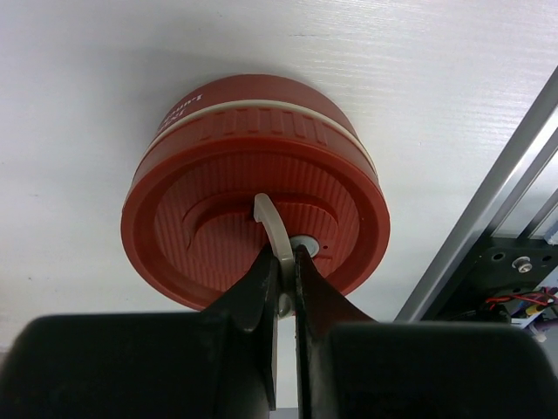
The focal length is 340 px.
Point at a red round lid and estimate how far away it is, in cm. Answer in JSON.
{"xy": [247, 135], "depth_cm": 11.1}
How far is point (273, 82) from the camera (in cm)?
14.9
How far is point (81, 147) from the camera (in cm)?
17.8
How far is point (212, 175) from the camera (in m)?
0.13
